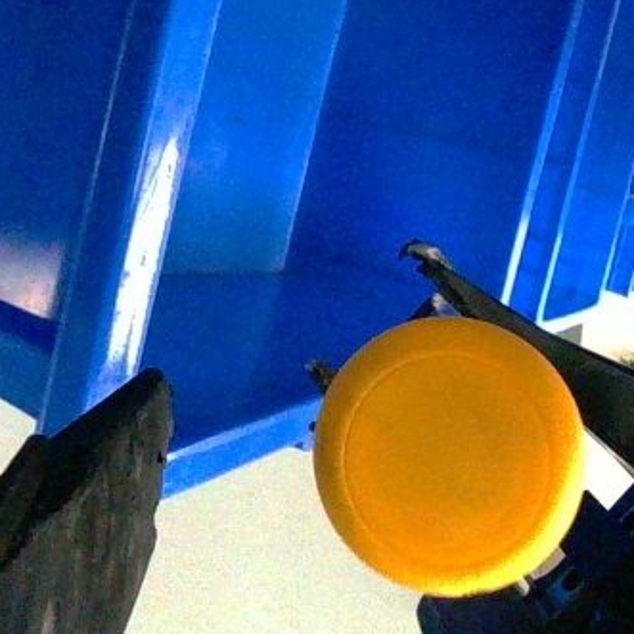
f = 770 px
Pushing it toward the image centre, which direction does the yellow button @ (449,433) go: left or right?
left
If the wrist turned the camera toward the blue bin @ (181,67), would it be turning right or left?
left
